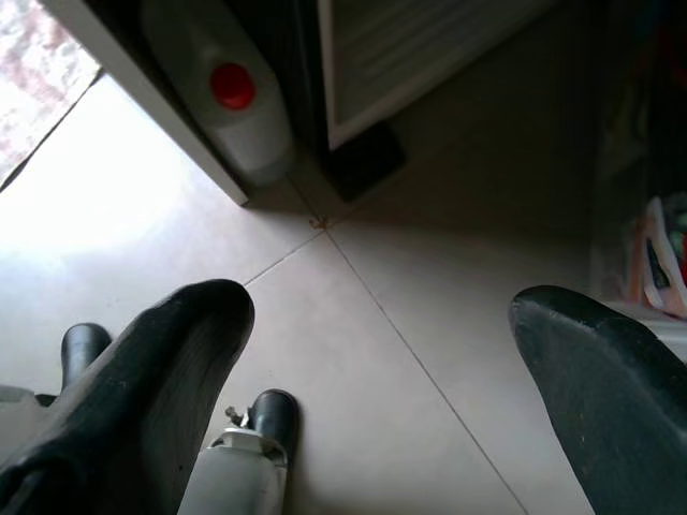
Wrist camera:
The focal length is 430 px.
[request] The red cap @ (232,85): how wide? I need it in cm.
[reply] Approx. 3.7 centimeters.
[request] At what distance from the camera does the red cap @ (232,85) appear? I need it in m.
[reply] Approx. 0.394 meters.
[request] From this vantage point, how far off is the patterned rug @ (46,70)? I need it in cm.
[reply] Approx. 64.3 centimeters.
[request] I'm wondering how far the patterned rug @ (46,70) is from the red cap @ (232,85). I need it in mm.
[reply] Approx. 444 millimeters.
